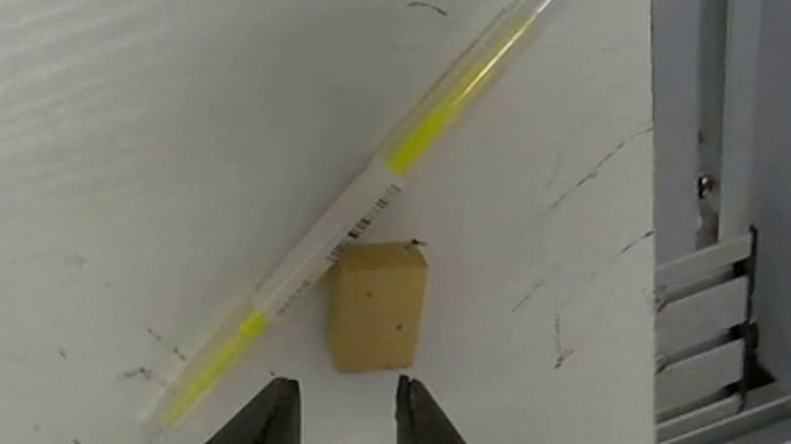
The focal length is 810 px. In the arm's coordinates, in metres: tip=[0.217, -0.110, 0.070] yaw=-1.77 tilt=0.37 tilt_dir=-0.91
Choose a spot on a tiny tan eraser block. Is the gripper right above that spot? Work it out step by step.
Tiny tan eraser block: at (376, 304)
Spot straight below the gripper: (292, 231)
Offset right in the image ≈ 0.019 m
Offset up in the image ≈ -0.018 m
Image right, in the arm's axes = (cos(yaw), sin(yaw)) = (cos(-1.77), sin(-1.77)) = (-0.198, -0.980)
Image up, in the arm's axes = (-sin(yaw), cos(yaw)) = (0.980, -0.198)
Move = offset right × image right + offset up × image up = 0.019 × (-0.198, -0.980) + (-0.018) × (0.980, -0.198) = (-0.021, -0.015) m
Goal = tip + move = (0.217, -0.110) + (-0.021, -0.015) = (0.196, -0.125) m
Length of the move = √((-0.021)² + (-0.015)²) = 0.026 m
Lined up (within 0.02 m)? 0.026 ≥ 0.02, so no
